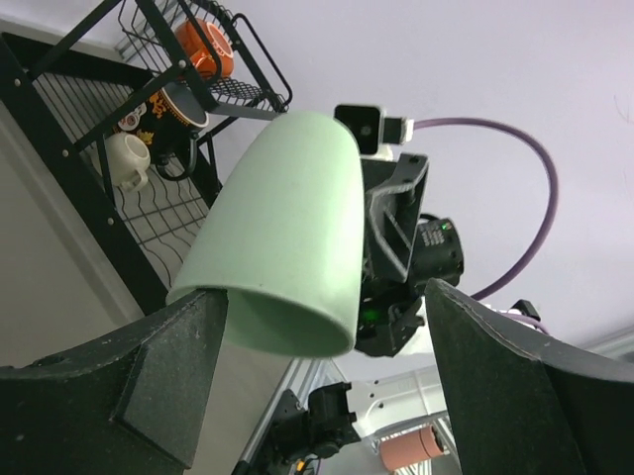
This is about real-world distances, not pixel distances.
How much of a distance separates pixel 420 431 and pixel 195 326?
35.89 inches

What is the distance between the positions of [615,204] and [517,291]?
0.785 ft

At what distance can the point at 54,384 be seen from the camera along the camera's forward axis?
5.6 centimetres

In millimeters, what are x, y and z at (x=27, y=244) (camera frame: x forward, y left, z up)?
(421, 325, -7)

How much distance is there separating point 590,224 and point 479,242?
0.204 metres

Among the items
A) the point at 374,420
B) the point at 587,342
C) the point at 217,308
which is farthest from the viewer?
the point at 587,342

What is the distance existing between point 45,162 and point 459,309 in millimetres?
548

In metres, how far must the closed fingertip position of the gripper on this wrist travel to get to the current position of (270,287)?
0.027

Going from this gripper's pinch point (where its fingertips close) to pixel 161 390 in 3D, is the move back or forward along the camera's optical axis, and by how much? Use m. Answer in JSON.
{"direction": "back", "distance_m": 0.057}

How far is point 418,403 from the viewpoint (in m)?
0.532

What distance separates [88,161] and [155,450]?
0.556 meters

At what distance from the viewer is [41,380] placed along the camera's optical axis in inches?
2.13

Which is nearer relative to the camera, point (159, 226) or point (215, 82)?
point (215, 82)

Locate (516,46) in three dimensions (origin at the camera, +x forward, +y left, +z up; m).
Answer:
(0.681, -0.346, 0.343)

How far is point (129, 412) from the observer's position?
77mm

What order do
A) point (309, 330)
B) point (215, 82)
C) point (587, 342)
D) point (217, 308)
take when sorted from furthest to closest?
point (587, 342) > point (215, 82) > point (309, 330) > point (217, 308)

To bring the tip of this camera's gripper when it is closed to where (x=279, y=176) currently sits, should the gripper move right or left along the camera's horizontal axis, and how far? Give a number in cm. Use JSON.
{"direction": "left", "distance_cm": 1.8}

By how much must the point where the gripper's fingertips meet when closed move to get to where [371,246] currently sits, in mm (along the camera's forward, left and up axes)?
(75, -28, 14)

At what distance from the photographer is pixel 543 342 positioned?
84mm

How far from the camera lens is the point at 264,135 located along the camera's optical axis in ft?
0.618

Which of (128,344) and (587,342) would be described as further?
(587,342)

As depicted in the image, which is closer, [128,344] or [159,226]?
[128,344]

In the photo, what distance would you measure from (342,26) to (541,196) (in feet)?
1.642

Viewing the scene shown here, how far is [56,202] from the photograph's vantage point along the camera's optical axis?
479 mm

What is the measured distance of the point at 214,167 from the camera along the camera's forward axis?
2.420 ft

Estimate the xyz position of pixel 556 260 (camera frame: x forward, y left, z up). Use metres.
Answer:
(0.762, -0.465, -0.044)

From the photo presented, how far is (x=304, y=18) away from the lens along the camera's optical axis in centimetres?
74.0
